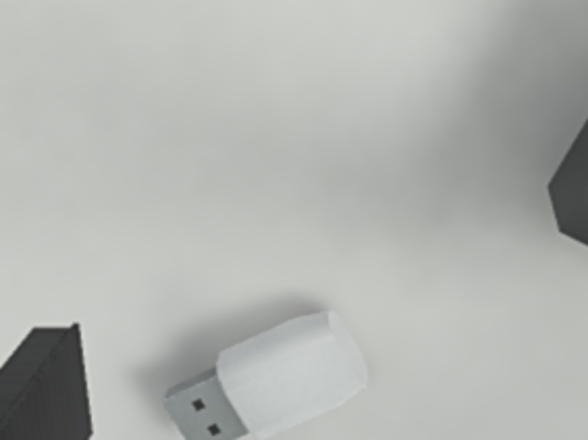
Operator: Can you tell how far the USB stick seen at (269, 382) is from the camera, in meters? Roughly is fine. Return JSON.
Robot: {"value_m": 0.17}
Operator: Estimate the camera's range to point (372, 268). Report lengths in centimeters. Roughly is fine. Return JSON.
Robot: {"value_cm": 17}
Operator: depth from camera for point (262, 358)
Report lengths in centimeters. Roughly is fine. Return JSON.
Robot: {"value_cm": 16}
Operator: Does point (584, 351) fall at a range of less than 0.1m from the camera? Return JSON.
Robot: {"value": false}
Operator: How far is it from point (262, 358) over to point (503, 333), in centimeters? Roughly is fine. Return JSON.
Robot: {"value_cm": 4}
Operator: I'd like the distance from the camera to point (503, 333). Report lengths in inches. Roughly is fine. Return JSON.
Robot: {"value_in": 7}
